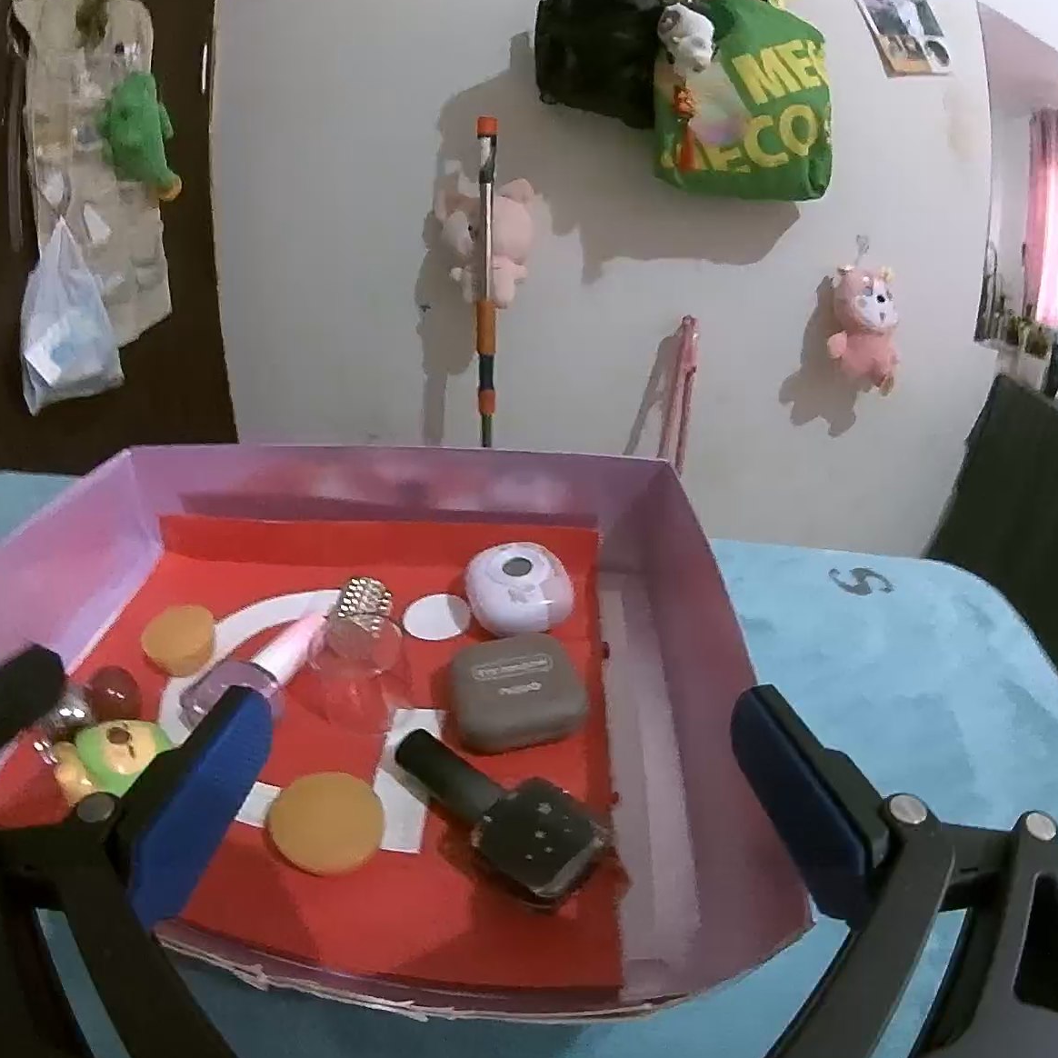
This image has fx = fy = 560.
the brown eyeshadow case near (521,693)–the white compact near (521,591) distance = 2.1 inches
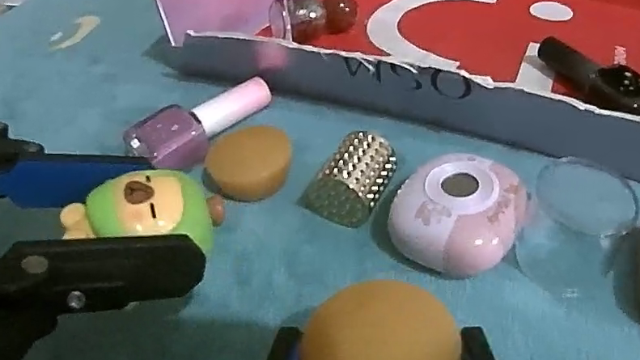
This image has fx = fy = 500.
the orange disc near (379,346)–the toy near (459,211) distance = 2.7 inches
